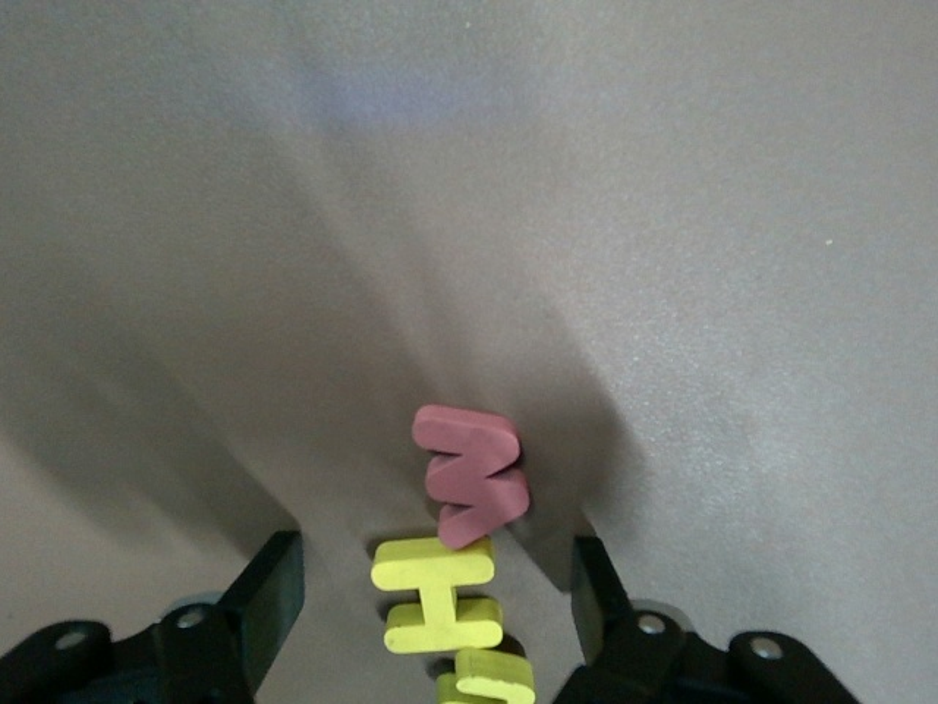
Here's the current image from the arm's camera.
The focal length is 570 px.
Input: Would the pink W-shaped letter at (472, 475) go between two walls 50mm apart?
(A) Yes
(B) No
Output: (A) Yes
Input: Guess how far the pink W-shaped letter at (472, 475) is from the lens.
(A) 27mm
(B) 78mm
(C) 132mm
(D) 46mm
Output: (C) 132mm
